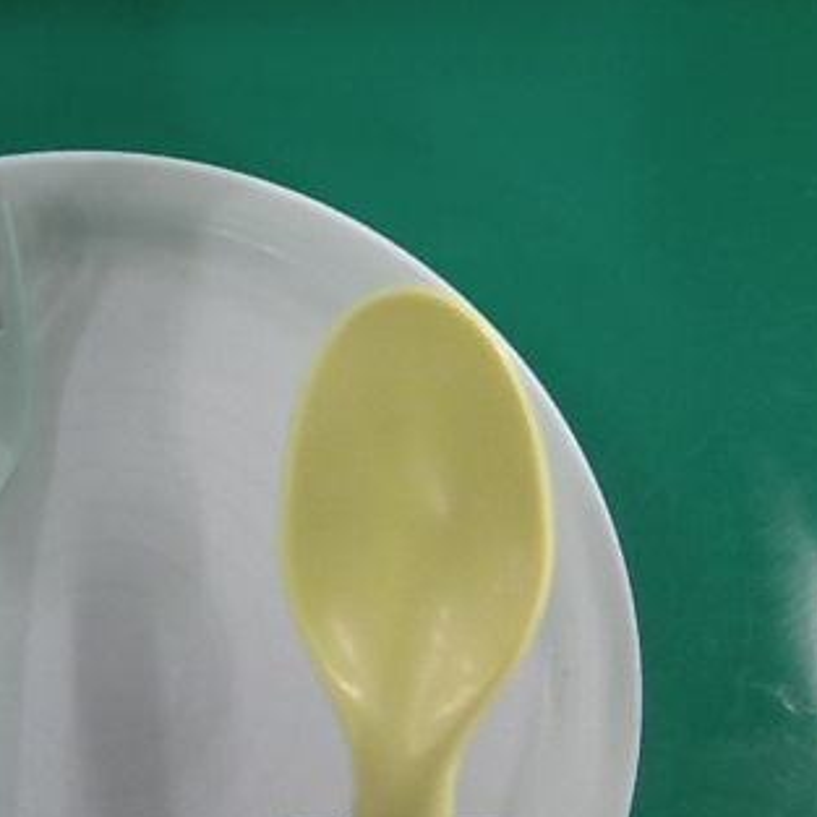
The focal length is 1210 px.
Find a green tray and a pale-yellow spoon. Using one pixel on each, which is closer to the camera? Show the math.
Green tray: at (724, 58), depth ≈ 22.4 cm
Pale-yellow spoon: at (418, 523), depth ≈ 15.9 cm
Compare the depths: 15.9 < 22.4
Closer to the camera: pale-yellow spoon
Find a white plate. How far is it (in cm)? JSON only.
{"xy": [157, 726], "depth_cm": 21.8}
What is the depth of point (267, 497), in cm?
21.7
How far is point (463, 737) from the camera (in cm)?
14.9
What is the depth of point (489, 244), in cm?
22.3
